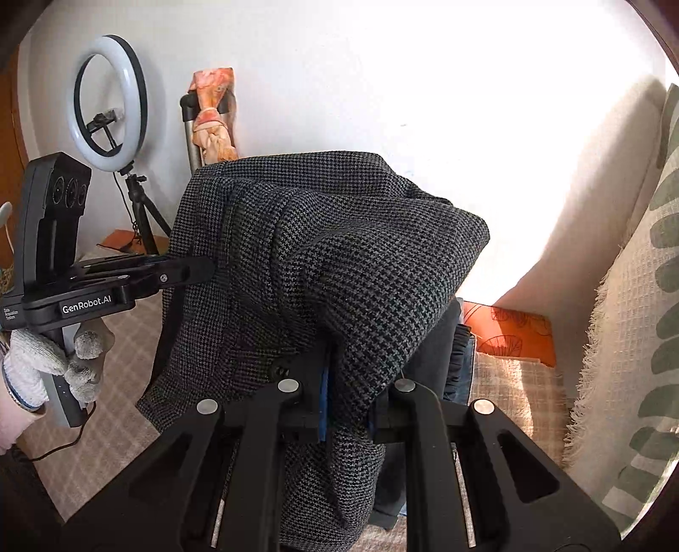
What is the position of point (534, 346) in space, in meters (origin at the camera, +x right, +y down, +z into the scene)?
(0.287, 0.109, 0.298)

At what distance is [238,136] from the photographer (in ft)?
0.891

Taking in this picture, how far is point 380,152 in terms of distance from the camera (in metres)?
0.245

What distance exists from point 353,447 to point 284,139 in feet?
0.942

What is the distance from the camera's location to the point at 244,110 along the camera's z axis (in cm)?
24.3

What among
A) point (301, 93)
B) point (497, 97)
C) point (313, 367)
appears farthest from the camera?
point (301, 93)

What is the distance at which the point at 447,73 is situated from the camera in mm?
163

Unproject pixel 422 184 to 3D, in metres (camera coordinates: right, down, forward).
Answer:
(0.086, -0.092, 0.255)

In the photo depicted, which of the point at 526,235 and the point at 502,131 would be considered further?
the point at 526,235

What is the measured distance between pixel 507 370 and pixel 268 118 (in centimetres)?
42.5

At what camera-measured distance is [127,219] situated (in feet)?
1.684

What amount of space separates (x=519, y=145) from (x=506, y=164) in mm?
26

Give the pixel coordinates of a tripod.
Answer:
(142, 216)

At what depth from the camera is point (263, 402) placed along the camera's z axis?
0.067 meters

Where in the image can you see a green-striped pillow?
(636, 340)

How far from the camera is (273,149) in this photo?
0.275 m

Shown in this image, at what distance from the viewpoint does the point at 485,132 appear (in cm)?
19.1

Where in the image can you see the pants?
[323,263]

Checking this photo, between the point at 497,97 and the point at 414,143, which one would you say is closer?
the point at 497,97

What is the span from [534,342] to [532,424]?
5.07 inches
